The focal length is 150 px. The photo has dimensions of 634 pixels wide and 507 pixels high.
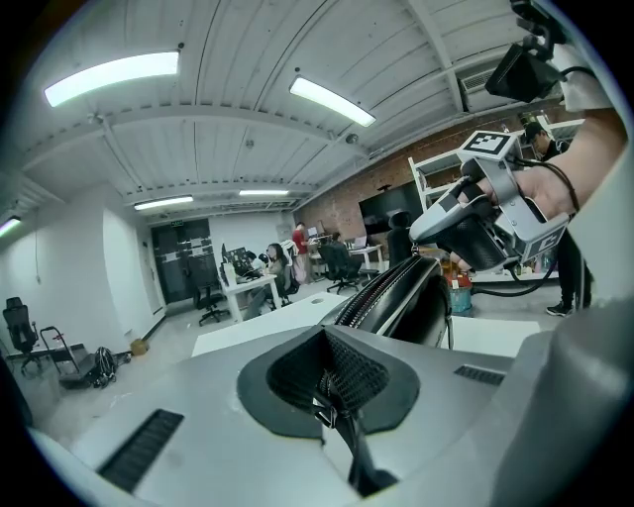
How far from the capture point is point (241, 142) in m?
1.840

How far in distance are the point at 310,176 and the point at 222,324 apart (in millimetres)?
3816

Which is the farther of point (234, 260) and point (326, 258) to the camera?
point (326, 258)

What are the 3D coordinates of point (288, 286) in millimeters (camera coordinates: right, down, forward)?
(-418, 464, 2102)

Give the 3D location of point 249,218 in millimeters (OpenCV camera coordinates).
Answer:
(-2044, -1086, 4152)

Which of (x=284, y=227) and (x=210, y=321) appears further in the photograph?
(x=284, y=227)

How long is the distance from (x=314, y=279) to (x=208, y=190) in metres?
3.339

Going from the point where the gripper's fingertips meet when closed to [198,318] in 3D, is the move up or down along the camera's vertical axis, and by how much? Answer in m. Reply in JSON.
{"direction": "down", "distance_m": 1.269}

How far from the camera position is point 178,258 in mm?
3045

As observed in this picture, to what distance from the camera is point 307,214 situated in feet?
15.780

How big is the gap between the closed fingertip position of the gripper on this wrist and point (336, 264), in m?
2.574

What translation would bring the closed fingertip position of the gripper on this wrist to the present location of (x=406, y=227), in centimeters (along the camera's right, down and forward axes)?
(81.3, -30.7, 113.7)

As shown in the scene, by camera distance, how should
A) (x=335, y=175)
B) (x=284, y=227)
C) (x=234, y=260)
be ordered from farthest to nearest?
1. (x=284, y=227)
2. (x=335, y=175)
3. (x=234, y=260)

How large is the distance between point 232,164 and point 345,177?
2458mm

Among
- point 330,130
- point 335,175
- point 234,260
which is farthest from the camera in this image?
point 335,175

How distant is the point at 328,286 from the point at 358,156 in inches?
119.43

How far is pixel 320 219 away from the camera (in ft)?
14.396

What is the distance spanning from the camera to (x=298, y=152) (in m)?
2.478

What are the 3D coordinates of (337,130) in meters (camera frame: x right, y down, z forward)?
(0.325, -2.070, 2.041)

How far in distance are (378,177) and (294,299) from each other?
3012 millimetres

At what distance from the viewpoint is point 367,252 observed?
8.708ft

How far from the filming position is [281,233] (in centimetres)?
471.1

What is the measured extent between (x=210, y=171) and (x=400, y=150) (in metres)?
3.616

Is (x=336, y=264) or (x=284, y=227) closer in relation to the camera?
(x=336, y=264)

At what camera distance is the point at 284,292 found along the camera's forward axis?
82.15 inches

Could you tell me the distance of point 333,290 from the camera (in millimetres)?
2994

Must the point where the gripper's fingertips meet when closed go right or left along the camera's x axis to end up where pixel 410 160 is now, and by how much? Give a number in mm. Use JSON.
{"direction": "right", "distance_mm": 1305}
